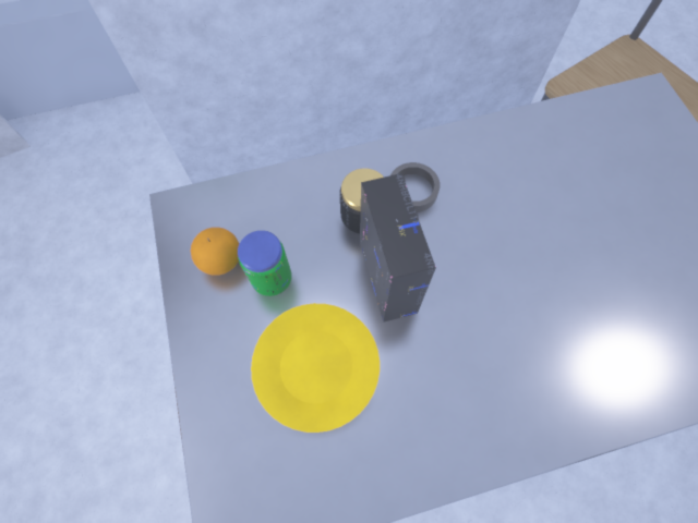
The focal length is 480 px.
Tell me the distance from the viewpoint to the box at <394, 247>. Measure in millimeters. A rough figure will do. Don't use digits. six hundred forty-one millimetres
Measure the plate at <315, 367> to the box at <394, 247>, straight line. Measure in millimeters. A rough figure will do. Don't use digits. two hundred sixty-two millimetres
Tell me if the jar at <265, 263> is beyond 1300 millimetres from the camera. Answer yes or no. no
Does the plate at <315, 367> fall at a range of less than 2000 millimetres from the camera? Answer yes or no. yes
